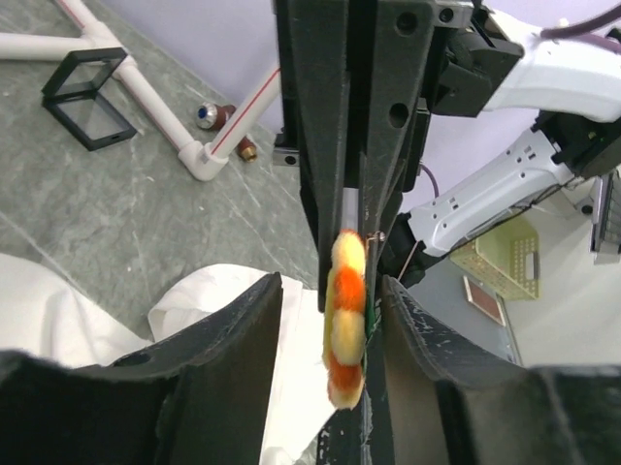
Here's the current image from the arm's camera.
Q: Estimate the distance between the camera and point <531, 312>. Use centimetres. Reply in plain English.
A: Judging by eye, point <531, 312> is 148.0 cm from the camera.
Q: Estimate the distance between the camera and point <423, 365>. Use centimetres. Reply in plain English.
A: Judging by eye, point <423, 365> is 7.1 cm from the camera.
Q: Estimate the distance between the camera and point <567, 284>. Use centimetres. Reply in plain English.
A: Judging by eye, point <567, 284> is 136.2 cm from the camera.
Q: Estimate the distance between the camera and point <212, 294>. Use centimetres. Reply in plain English.
A: Judging by eye, point <212, 294> is 44.4 cm from the camera.
Q: Estimate the distance between the camera and point <46, 274>. Use centimetres. Reply in plain English.
A: Judging by eye, point <46, 274> is 36.6 cm from the camera.
Q: Estimate the distance between the camera and point <66, 132>. Use centimetres. Reply in plain English.
A: Judging by eye, point <66, 132> is 46.9 cm from the camera.
